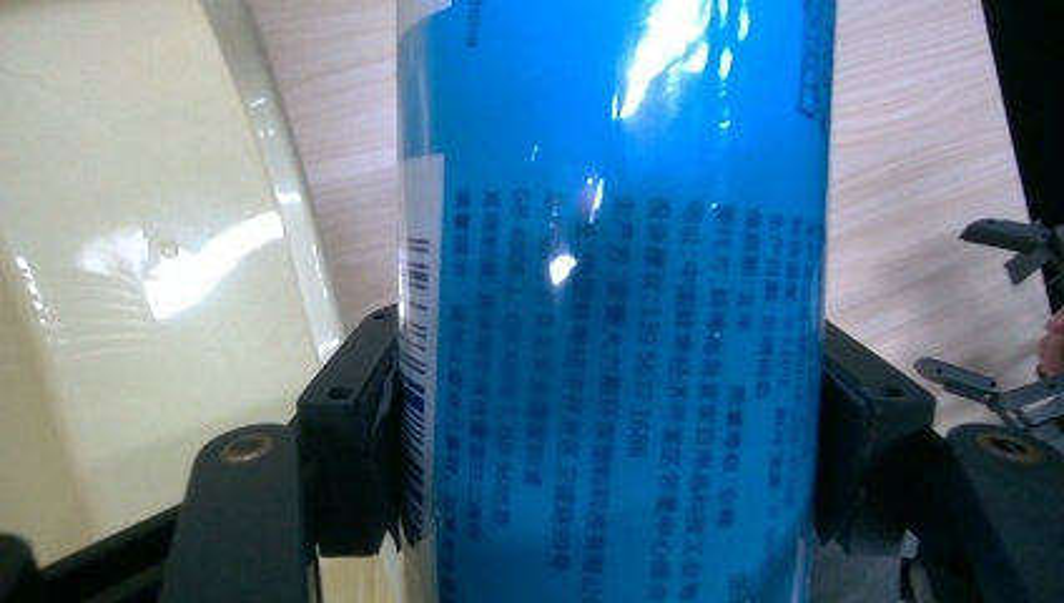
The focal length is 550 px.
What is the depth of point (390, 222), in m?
0.31
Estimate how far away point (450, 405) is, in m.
0.07
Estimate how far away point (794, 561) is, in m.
0.07
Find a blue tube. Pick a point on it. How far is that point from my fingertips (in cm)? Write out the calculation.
Where the fingertips would meet: at (578, 338), depth ≈ 11.4 cm
Blue tube: at (616, 121), depth ≈ 5.8 cm
Forward = object depth − fingertip depth = 5.8 − 11.4 = -5.6 cm
Right of the fingertips ≈ -0.1 cm
Down from the fingertips ≈ -2.7 cm
Straight-line distance = √(forward² + right² + down²) = √((-5.6)² + (-0.1)² + (-2.7)²) = 6.2 cm
